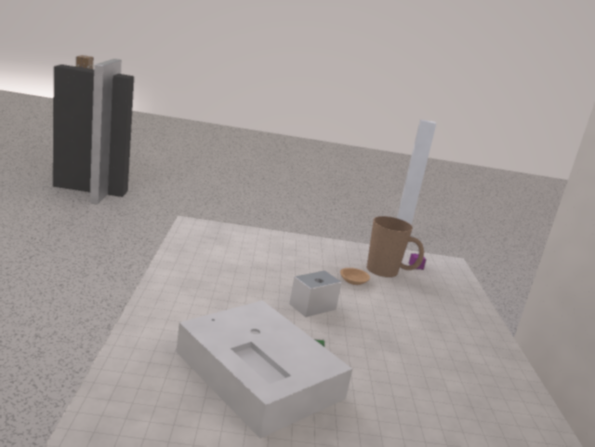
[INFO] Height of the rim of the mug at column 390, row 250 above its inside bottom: 9.7 centimeters
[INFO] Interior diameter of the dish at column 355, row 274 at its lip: 4.6 centimeters
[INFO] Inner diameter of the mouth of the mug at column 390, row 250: 7.3 centimeters
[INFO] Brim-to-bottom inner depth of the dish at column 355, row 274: 1.0 centimeters
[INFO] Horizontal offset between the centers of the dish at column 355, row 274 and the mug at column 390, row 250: 9.1 centimeters
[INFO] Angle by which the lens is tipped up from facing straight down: 69°
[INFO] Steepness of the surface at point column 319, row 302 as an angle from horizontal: 90°
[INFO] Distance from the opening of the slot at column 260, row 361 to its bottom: 0.9 centimeters
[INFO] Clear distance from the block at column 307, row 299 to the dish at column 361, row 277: 7.8 centimeters
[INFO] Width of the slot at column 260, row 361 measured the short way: 3.3 centimeters
